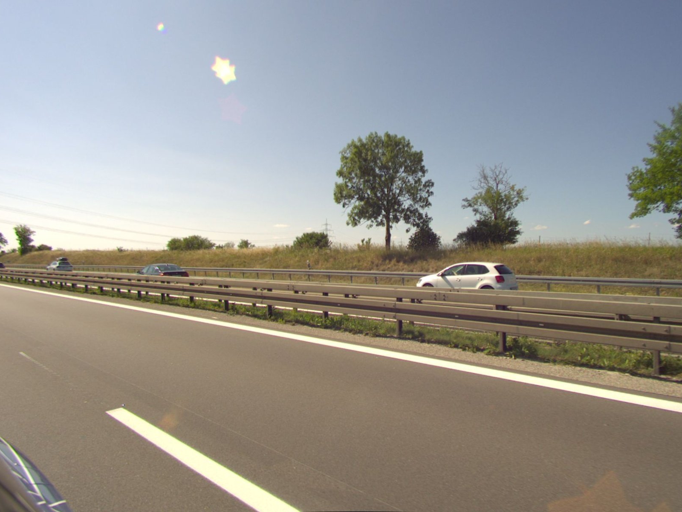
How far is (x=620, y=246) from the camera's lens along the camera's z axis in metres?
21.7

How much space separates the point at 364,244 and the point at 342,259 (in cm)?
472

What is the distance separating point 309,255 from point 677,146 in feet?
86.5

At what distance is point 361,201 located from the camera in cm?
3061

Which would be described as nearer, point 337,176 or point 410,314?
point 410,314

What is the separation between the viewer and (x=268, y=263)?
3989cm

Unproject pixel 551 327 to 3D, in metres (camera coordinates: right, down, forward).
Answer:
(2.95, 0.98, 5.83)

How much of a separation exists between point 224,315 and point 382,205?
2100 centimetres

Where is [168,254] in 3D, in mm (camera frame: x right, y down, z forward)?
(-24778, -303, 62411)

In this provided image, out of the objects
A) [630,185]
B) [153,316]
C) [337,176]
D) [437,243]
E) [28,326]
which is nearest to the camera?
[28,326]

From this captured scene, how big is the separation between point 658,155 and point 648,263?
30.6 feet

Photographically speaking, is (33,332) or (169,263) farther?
(169,263)

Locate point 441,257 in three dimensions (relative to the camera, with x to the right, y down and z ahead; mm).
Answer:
(6756, 57, 28252)

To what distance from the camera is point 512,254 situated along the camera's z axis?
982 inches

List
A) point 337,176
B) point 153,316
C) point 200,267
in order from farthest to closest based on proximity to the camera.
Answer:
point 200,267, point 337,176, point 153,316

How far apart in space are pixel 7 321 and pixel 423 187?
88.4 ft

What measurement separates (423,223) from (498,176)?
606cm

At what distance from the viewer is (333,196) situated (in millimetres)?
31962

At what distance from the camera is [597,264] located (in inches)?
814

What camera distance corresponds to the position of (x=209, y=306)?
13086 mm

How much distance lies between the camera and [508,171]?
96.6 feet

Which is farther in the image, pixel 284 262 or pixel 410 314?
pixel 284 262

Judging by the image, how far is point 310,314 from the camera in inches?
410
